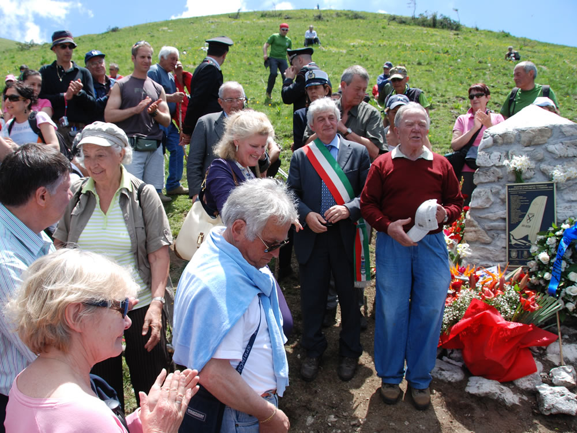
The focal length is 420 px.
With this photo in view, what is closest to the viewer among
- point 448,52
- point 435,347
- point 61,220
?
point 61,220

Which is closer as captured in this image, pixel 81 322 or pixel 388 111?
pixel 81 322

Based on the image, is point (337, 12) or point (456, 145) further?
point (337, 12)

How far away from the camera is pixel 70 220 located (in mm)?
2648

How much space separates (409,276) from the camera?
10.8ft

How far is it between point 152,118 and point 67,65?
1.39m

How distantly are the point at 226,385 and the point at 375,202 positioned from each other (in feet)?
6.60

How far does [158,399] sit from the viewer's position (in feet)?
5.22

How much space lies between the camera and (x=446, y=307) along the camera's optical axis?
12.6ft

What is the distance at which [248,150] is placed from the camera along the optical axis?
316cm

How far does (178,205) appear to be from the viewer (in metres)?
6.36

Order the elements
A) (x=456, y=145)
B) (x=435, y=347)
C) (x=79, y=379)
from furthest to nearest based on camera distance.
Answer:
1. (x=456, y=145)
2. (x=435, y=347)
3. (x=79, y=379)

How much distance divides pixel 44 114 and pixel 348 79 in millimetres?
3036

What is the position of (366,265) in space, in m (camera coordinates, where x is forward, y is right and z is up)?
(3.56, 0.66, -0.41)

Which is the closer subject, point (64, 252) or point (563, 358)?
point (64, 252)

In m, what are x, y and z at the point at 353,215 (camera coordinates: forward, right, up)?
(3.45, 0.53, 0.01)

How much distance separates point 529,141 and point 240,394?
415cm

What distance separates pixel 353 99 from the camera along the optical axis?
417 cm

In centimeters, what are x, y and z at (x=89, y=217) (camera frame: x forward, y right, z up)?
(264, -126, -1)

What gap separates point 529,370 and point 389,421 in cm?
131

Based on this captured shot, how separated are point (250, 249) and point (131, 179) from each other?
1.22 metres

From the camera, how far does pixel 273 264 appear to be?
4.58 meters

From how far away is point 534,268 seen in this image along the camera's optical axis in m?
4.23
